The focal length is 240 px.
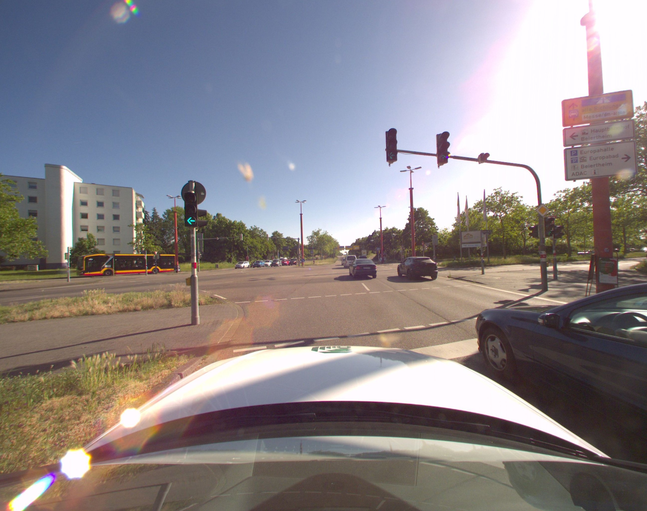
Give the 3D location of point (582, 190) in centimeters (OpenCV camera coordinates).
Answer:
(2681, -667, 2553)

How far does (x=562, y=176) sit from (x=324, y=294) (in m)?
9.85

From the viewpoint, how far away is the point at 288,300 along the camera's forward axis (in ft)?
29.8

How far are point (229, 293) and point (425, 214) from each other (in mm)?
60378

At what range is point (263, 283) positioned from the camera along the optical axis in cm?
1526

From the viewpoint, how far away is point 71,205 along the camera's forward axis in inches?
1995

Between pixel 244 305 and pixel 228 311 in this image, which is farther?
pixel 244 305

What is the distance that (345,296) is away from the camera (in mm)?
9727

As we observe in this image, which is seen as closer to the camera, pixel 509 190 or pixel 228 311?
pixel 228 311

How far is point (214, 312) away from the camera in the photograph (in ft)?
24.0

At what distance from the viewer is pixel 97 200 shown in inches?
2117

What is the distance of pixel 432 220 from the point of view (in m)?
63.7

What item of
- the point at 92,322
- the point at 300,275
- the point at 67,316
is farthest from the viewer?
the point at 300,275

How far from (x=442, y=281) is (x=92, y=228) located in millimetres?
70654

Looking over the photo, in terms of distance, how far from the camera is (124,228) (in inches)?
2201

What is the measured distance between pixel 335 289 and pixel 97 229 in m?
66.5

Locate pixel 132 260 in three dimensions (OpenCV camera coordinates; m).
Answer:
(-30.82, 1.06, 38.09)

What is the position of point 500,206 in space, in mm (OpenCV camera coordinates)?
(23684, -6443, 33160)

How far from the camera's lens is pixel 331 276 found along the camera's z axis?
759 inches

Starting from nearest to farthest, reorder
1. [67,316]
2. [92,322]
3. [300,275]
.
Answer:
[92,322] → [67,316] → [300,275]

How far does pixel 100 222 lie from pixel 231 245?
27.4m

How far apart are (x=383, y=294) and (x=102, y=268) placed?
42169 mm

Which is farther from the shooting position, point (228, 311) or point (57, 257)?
point (57, 257)
